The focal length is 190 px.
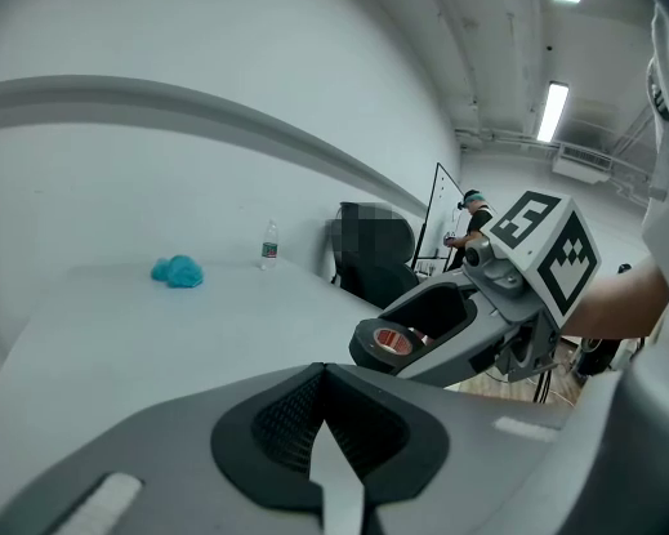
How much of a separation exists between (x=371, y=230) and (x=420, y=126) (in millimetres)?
1976

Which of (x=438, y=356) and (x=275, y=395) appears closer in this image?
(x=275, y=395)

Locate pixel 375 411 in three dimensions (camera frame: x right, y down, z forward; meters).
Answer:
(0.017, 0.057, 0.065)

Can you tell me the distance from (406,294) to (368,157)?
143.0 centimetres

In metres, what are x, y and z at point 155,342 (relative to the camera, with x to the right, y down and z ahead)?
(-0.349, 0.146, 0.278)

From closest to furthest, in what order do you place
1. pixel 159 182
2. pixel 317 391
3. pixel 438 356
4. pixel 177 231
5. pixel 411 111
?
1. pixel 317 391
2. pixel 438 356
3. pixel 159 182
4. pixel 177 231
5. pixel 411 111

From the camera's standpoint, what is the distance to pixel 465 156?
10.575ft

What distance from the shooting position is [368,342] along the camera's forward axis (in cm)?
15.8

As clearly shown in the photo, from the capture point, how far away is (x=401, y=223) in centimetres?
60.0

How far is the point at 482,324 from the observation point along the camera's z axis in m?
0.12

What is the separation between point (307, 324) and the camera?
49.2cm

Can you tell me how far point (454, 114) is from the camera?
7.324ft

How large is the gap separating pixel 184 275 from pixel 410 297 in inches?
24.57

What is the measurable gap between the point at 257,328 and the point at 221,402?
1.326 feet

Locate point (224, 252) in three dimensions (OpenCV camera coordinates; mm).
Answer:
(-581, -86, 943)

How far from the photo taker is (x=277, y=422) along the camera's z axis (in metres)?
0.06

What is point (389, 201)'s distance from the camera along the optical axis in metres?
1.93

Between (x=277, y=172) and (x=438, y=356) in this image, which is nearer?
(x=438, y=356)

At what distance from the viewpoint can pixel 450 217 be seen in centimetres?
203.6

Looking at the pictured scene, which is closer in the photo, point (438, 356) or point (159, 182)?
point (438, 356)

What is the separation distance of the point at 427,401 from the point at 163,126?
3.689 feet

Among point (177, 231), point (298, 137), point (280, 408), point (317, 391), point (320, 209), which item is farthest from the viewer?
point (320, 209)

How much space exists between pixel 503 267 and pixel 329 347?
14.71 inches
